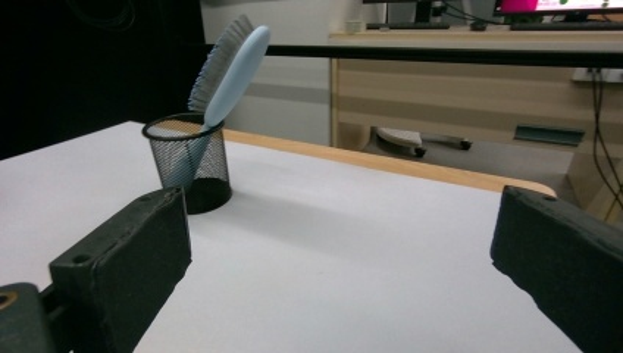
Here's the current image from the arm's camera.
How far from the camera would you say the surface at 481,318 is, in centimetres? around 23.4 centimetres
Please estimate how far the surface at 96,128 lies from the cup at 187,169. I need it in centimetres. around 137.8 centimetres
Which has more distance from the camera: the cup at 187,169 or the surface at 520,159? the surface at 520,159
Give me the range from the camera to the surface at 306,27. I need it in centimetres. around 144.5 centimetres
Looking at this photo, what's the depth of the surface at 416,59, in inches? around 40.5 inches
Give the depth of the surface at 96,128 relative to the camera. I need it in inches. around 56.2 inches
